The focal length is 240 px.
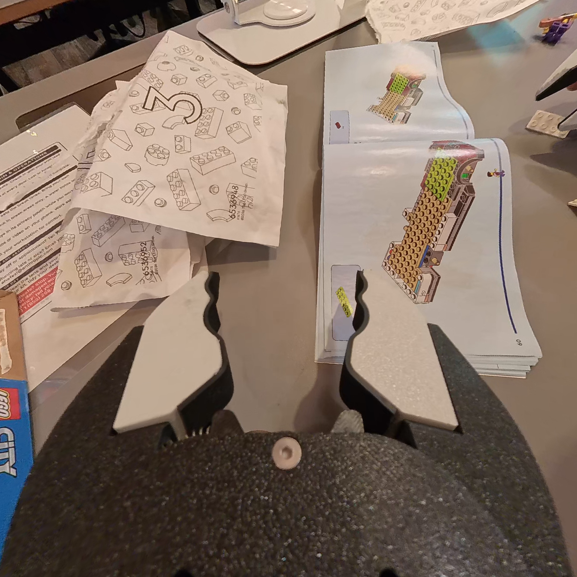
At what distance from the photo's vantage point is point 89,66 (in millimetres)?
328

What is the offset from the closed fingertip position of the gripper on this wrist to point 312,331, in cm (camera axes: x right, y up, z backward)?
(1.7, -4.0, -2.1)

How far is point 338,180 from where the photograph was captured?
17.9 cm

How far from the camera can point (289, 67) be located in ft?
0.974

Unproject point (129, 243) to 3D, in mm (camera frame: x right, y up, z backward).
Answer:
(-115, 33, -175)

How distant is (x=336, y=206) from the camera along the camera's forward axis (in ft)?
0.586

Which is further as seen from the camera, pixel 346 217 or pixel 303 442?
pixel 346 217

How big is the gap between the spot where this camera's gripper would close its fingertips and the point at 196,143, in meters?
0.121

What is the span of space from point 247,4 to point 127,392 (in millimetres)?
541

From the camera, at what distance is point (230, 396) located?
0.254 ft

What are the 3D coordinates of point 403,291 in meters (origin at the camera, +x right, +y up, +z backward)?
(0.080, -0.002, -0.168)

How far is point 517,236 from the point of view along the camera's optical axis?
18.4 cm

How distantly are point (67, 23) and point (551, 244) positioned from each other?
175.2cm

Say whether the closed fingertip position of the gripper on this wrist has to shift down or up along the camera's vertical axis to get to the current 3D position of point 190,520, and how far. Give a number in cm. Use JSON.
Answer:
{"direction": "down", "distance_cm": 4.9}

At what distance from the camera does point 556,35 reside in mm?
273

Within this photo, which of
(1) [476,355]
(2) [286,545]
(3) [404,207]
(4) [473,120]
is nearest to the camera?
(2) [286,545]

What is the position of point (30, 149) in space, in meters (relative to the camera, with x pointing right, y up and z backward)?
(-0.278, 0.150, -0.261)

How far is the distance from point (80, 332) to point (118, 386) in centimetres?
15.0

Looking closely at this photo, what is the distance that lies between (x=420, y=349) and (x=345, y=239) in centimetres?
11.4

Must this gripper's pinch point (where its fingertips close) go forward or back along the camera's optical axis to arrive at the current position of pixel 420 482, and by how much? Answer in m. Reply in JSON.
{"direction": "back", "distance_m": 0.098}

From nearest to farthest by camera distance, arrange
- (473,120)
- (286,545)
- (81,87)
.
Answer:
(286,545) < (473,120) < (81,87)

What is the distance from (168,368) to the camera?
7.2 cm

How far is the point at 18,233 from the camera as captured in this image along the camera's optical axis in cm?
21.4

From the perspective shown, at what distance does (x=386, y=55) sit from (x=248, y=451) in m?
0.406

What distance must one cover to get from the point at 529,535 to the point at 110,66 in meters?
0.524

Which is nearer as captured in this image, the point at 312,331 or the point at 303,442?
the point at 303,442

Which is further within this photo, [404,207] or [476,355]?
[404,207]
